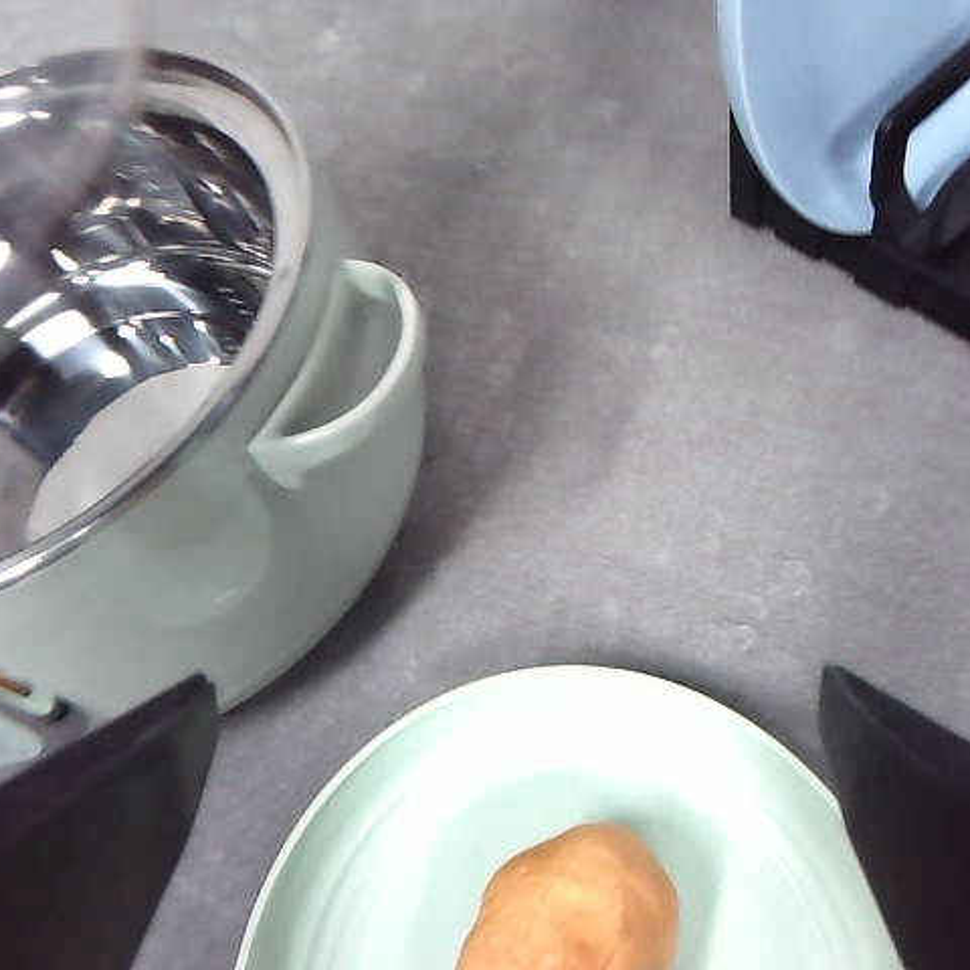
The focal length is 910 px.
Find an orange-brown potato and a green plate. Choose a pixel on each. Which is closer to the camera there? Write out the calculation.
Orange-brown potato: at (585, 900), depth ~ 24.3 cm
Green plate: at (522, 756), depth ~ 31.2 cm
Compare the depths: 24.3 < 31.2
Answer: orange-brown potato
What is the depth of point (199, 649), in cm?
28.9
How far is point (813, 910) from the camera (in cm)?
27.4
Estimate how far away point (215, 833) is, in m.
0.330
